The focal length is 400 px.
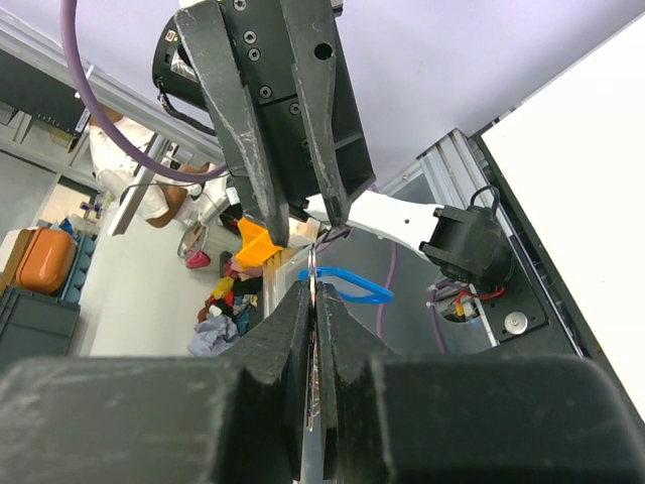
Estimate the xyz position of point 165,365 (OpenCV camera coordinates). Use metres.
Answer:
(-0.013, 0.010, 0.033)

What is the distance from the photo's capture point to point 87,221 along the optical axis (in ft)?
8.54

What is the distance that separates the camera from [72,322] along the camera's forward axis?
1.96 metres

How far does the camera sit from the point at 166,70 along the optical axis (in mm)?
264

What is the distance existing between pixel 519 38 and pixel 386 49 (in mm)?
209

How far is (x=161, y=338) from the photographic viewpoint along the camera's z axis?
2.33 m

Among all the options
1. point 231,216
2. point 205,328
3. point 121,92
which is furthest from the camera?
point 205,328

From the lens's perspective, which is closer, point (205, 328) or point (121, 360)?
point (121, 360)

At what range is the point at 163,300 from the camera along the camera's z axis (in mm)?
2477

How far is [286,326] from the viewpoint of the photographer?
0.10 metres

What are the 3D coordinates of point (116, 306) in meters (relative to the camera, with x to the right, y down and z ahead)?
(-1.171, 0.375, 2.262)

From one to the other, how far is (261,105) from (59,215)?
2.98 metres

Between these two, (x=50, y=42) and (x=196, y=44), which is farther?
(x=50, y=42)

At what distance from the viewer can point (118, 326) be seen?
220.5 cm

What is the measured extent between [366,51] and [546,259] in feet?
1.31

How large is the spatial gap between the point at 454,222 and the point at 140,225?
8.636 ft

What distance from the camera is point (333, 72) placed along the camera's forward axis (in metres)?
0.17

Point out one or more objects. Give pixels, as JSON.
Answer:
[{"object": "small silver key", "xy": [313, 267]}]
